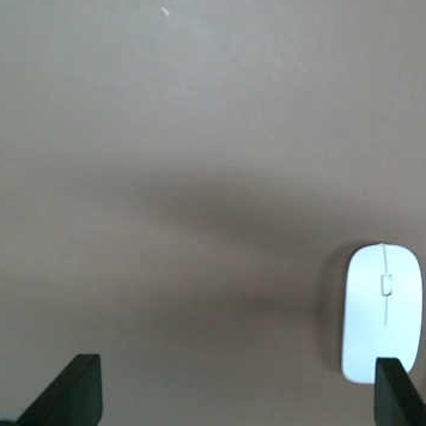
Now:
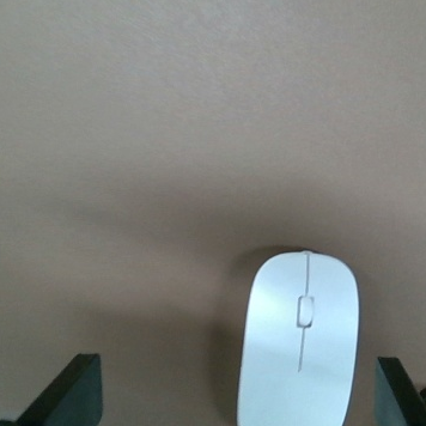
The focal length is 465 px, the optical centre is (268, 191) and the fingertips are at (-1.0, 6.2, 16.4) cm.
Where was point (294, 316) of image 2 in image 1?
[379, 288]
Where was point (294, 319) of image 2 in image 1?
[379, 290]
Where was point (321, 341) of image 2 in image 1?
[398, 304]
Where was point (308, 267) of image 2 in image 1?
[385, 255]
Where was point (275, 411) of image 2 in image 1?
[369, 354]
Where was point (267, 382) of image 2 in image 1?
[363, 335]
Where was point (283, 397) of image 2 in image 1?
[374, 344]
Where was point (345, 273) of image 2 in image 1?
[410, 257]
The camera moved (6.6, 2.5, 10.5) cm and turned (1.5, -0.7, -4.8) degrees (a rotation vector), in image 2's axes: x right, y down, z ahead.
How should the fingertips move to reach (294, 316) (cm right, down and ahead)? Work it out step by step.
In image 1: (379, 288)
Lens distortion: small
Corrected for the turn = (379, 288) rotated by (-1.5, 0.7, 4.8) degrees = (377, 310)
Shift in x = 377 - 294 = 83 px
Pixels from centre = 377 - 268 = 109 px
Depth = (focal length * move right - pixels from centre * move ahead) / shift = (465 * 6.6 - 109 * 10.5) / 83 = (3069 - 1144.5) / 83 = 1924.5 / 83 = 23.2 cm
Right of the camera = (x - centre x) * depth / focal length = (294 - 268) * 23.2 / 465 = 1.3 cm
Down from the camera = (y - centre y) * depth / focal length = (316 - 191) * 23.2 / 465 = 6.2 cm
From the fingertips = (right, down, depth) - fingertips = (1.3, 6.2, 23.2) - (-1.0, 6.2, 16.4) = (2.3, 0.0, 6.8) cm
Would the fingertips close on that exact spot? no
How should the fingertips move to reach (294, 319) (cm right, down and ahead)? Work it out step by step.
In image 1: (379, 290)
Lens distortion: small
Corrected for the turn = (379, 290) rotated by (-1.5, 0.7, 4.8) degrees = (376, 312)
Shift in x = 376 - 294 = 82 px
Pixels from centre = 376 - 268 = 108 px
Depth = (focal length * move right - pixels from centre * move ahead) / shift = (465 * 6.6 - 108 * 10.5) / 82 = (3069 - 1134) / 82 = 1935 / 82 = 23.6 cm
Right of the camera = (x - centre x) * depth / focal length = (294 - 268) * 23.6 / 465 = 1.3 cm
Down from the camera = (y - centre y) * depth / focal length = (319 - 191) * 23.6 / 465 = 6.5 cm
From the fingertips = (right, down, depth) - fingertips = (1.3, 6.5, 23.6) - (-1.0, 6.2, 16.4) = (2.3, 0.3, 7.2) cm
Would the fingertips close on that exact spot? no
